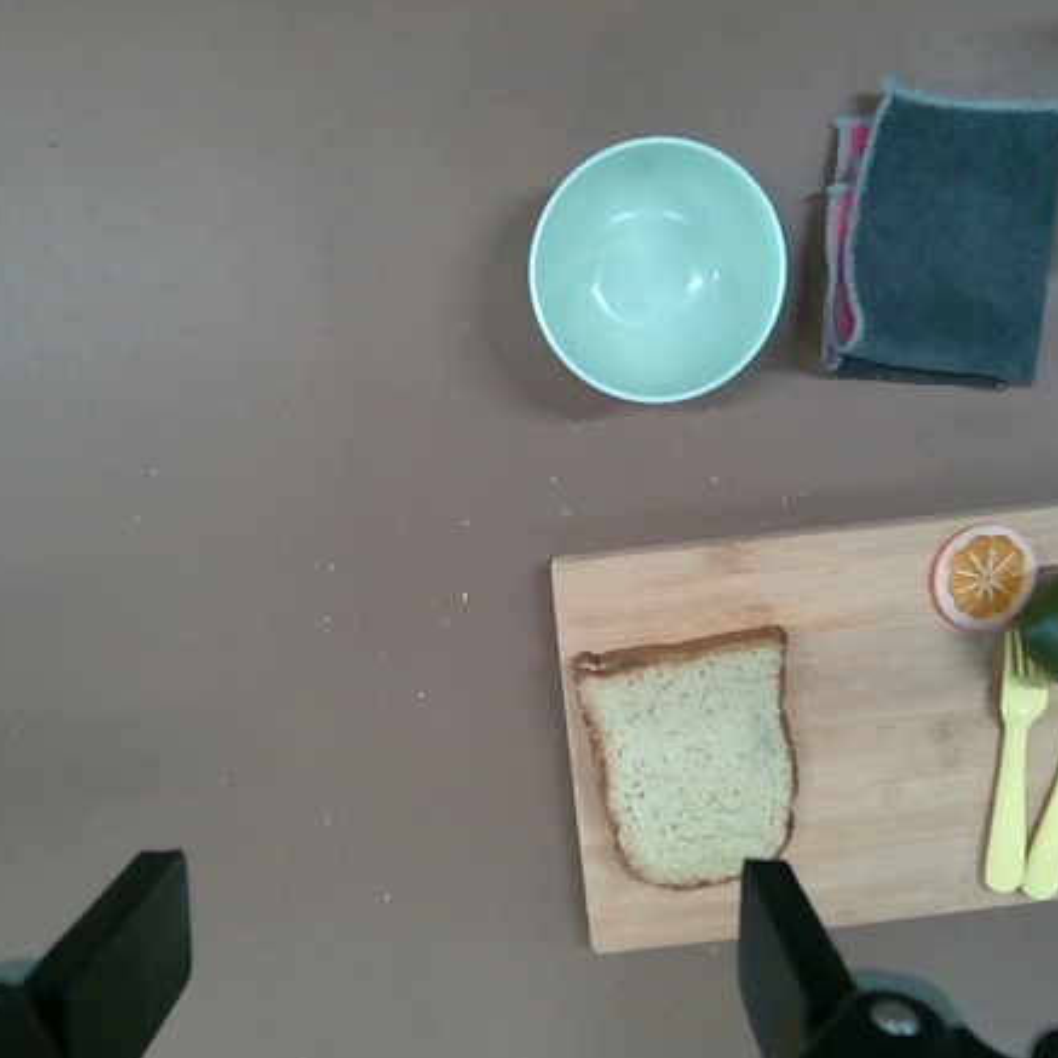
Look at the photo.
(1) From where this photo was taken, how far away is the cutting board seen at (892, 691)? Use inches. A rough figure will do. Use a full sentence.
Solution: The camera is separated from the cutting board seen at (892, 691) by 20 inches.
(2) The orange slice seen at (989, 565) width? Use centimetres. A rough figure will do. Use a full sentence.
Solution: To grasp the orange slice seen at (989, 565), the gripper must open about 6 centimetres.
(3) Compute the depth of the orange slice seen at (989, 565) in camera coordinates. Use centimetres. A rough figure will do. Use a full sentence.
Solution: The range from the camera to the orange slice seen at (989, 565) is 50 centimetres.
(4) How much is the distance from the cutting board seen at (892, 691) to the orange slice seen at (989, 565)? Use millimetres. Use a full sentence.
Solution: The estimated distance from the orange slice seen at (989, 565) to the cutting board seen at (892, 691) is 86 millimetres.
